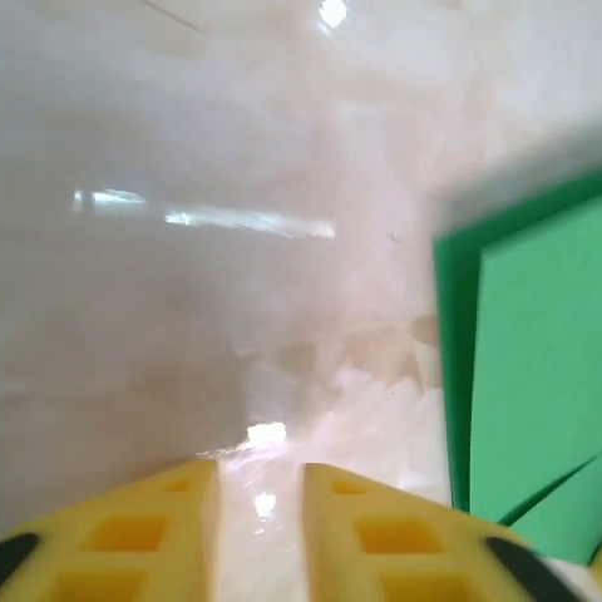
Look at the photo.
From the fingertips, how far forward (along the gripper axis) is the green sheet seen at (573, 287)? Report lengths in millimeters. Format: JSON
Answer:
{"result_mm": 62}
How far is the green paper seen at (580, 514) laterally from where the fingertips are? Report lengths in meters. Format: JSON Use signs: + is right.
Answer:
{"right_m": 0.125}
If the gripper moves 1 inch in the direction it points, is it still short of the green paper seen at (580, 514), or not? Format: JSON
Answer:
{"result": true}
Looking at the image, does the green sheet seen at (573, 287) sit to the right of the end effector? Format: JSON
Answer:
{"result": true}
